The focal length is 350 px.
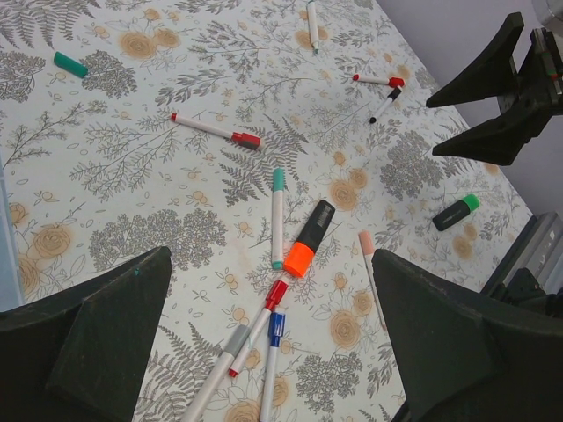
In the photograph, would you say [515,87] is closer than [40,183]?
No

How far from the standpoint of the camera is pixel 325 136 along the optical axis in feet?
1.589

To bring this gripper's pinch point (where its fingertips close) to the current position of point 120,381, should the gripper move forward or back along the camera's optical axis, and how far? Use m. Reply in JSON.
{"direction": "back", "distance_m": 0.047}

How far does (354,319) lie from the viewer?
0.401m

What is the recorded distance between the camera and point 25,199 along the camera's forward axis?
30.3cm

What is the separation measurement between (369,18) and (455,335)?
0.696 meters

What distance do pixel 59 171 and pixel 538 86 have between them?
44.7 cm

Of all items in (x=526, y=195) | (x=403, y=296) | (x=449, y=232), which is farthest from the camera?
(x=526, y=195)

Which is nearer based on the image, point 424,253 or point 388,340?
point 388,340

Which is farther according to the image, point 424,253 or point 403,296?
point 424,253

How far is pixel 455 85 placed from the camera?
1.285 ft

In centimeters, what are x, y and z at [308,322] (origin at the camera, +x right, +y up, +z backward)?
(3.7, -11.8, -37.6)

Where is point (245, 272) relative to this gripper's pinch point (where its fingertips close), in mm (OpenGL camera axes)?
(-29, -44, -216)

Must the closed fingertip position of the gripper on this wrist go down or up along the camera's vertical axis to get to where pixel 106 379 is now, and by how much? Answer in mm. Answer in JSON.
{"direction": "down", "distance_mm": 28}

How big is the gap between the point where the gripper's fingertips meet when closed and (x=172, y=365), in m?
0.215

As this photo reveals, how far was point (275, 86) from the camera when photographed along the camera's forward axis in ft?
1.569

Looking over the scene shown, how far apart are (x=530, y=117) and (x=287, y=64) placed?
319 mm

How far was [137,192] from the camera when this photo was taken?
34.7 cm

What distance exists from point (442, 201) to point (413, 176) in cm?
6.6

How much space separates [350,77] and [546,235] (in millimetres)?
476

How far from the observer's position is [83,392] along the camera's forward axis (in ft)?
0.270

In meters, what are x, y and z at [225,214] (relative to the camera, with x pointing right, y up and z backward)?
(-0.054, -0.001, -0.379)

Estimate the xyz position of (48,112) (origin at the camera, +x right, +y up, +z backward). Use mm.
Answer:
(-223, 100, -337)

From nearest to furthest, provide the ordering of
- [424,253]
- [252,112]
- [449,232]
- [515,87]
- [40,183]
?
[40,183], [515,87], [252,112], [424,253], [449,232]

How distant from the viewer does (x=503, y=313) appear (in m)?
0.078

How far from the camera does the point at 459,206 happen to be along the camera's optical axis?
53.4cm

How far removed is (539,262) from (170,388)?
0.640 meters
